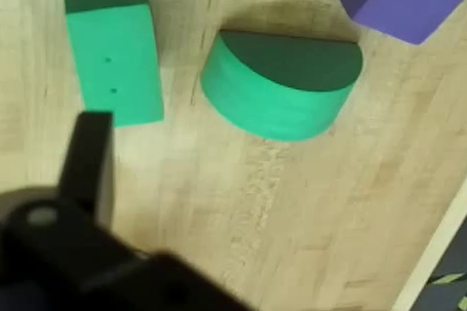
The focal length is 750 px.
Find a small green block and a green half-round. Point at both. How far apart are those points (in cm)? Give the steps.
Small green block: pixel (107, 9), depth ≈ 31.5 cm
Green half-round: pixel (276, 76), depth ≈ 36.5 cm
Difference in the image plane ≈ 8.2 cm
Depth difference = 36.5 − 31.5 = 5.0 cm
Straight-line distance = √(difference in the image plane² + depth difference²) = √(8.2² + 5.0²) = 9.6 cm
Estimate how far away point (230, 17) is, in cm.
37.9
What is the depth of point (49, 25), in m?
0.36
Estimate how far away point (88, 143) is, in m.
0.14
